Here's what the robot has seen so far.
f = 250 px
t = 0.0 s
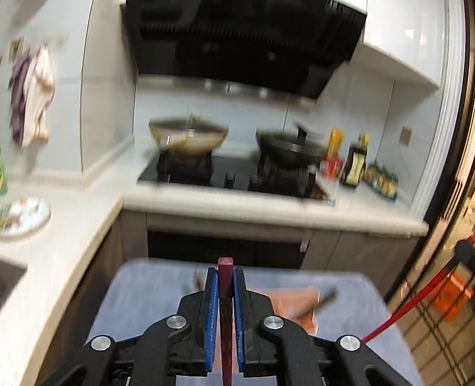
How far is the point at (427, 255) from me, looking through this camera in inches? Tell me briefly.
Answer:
Close to 37.5 in.
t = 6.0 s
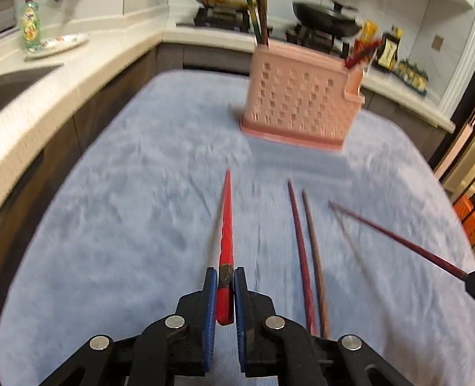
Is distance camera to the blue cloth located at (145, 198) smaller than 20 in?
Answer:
yes
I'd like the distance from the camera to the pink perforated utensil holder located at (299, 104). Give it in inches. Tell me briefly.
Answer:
I'd estimate 13.7 in.
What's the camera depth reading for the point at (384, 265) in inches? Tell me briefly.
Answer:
The point at (384, 265) sits about 10.1 in away.
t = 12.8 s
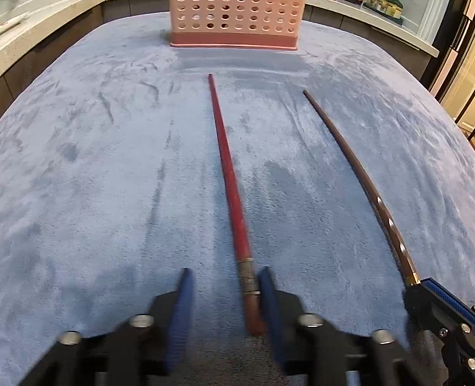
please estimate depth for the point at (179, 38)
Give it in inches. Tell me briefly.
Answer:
The depth is 11.3 in.
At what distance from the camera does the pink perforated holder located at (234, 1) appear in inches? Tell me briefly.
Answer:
9.8 in.
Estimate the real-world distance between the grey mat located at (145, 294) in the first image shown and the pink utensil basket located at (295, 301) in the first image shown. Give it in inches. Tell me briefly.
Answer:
Estimated: 12.6 in.
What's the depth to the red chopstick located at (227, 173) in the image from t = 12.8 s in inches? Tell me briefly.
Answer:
The depth is 6.4 in.
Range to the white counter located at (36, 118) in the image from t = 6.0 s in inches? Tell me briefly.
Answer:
Estimated at 9.1 in.
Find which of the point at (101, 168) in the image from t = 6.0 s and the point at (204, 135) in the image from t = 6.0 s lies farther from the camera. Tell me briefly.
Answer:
The farther one is the point at (204, 135) in the image from t = 6.0 s.
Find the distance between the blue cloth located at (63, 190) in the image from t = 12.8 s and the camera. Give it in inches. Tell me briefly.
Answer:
Roughly 5.6 in from the viewpoint.
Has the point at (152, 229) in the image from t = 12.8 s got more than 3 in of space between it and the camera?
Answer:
yes
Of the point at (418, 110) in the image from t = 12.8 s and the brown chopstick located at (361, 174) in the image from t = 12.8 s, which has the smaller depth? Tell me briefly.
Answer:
That would be the brown chopstick located at (361, 174) in the image from t = 12.8 s.
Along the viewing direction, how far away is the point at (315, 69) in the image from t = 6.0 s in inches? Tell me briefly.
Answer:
Roughly 11.9 in from the viewpoint.
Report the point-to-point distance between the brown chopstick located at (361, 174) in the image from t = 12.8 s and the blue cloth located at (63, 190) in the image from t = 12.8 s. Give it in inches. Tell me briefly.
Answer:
Roughly 8.7 in.
